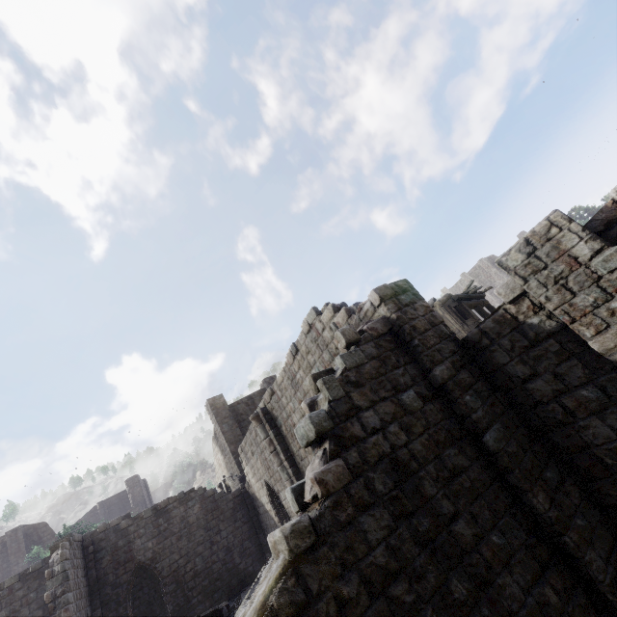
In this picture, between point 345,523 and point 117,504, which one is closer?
point 345,523

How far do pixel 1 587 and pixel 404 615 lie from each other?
73.7 feet

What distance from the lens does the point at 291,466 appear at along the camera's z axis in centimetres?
1345

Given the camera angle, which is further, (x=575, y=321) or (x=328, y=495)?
(x=575, y=321)

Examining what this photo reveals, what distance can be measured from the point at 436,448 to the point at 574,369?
296 cm

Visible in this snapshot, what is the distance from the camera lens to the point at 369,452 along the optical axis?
513 centimetres

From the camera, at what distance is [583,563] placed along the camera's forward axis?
16.0ft

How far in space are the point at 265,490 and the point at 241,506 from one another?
472 centimetres

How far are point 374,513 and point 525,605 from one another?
2.49 m

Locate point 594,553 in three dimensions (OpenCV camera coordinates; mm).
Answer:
(4600, 3949, 4965)

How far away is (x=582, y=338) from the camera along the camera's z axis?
18.3 feet

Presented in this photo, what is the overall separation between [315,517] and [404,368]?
333 cm

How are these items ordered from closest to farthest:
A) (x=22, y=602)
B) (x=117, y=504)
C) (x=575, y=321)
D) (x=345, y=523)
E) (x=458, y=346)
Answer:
(x=345, y=523)
(x=575, y=321)
(x=458, y=346)
(x=22, y=602)
(x=117, y=504)

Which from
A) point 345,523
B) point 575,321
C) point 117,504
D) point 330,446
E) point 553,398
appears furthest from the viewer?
point 117,504

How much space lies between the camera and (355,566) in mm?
4078

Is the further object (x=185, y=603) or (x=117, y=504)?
(x=117, y=504)

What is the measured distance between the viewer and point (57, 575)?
1324cm

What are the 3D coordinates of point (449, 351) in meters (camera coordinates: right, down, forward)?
(3.12, 0.95, 6.81)

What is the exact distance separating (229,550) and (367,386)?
64.9 feet

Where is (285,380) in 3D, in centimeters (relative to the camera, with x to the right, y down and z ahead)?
(-92, 293, 1259)

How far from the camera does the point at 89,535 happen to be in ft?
57.4

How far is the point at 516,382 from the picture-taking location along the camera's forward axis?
637cm

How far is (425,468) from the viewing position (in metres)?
5.27
